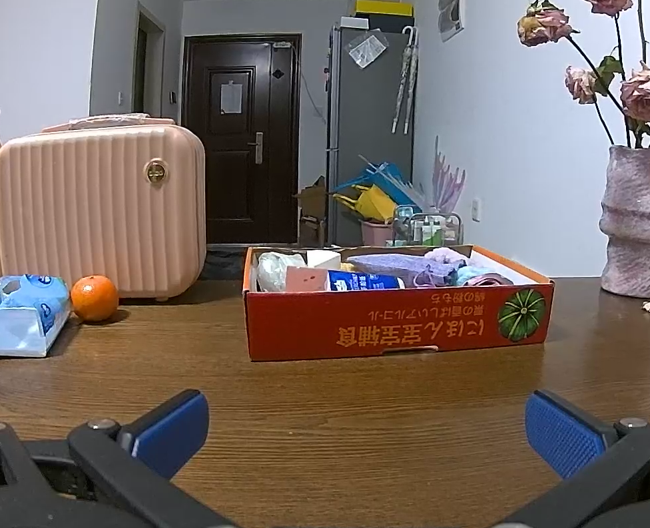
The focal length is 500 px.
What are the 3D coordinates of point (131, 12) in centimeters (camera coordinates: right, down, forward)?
(-140.6, -177.0, 303.2)

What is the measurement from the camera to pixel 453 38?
2279mm

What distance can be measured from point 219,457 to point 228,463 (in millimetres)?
10

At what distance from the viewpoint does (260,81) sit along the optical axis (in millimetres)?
4697

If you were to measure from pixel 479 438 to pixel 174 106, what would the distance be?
4765 millimetres

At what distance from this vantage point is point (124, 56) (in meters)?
3.057

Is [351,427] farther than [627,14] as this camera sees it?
No

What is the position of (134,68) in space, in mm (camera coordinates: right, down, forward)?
(-1519, -1525, 3517)

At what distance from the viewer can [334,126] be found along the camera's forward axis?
312.2cm

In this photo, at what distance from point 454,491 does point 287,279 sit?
0.309m

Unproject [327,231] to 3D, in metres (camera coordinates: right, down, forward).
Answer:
(0.020, -0.229, 3.499)

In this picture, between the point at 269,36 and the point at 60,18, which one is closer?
the point at 60,18

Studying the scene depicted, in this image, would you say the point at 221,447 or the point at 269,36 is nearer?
the point at 221,447

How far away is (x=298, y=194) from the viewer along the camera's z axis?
4.902 meters

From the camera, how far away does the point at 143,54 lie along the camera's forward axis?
3.804 meters

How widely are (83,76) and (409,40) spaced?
6.746 ft

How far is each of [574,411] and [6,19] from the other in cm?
342.8

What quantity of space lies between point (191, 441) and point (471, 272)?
48.2cm

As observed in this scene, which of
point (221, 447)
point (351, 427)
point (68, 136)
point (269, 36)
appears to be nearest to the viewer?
point (221, 447)

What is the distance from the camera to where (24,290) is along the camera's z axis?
491 mm

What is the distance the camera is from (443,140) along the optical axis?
2513 millimetres

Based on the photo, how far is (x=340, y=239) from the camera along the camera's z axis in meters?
3.303

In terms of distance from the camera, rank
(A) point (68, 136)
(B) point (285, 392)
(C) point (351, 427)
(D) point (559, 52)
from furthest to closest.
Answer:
(D) point (559, 52) → (A) point (68, 136) → (B) point (285, 392) → (C) point (351, 427)
